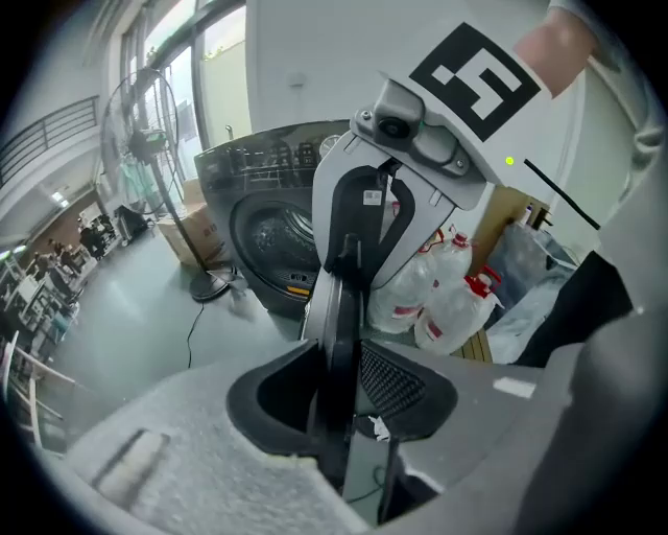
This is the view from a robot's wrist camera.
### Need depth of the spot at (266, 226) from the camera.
48.2cm

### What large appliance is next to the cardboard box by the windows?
A front-loading washing machine

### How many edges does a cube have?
12 edges

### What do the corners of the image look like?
The corners are dark because the wide-angle view is rounded off.

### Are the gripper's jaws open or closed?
Open

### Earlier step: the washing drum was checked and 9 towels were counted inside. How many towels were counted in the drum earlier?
9 towels

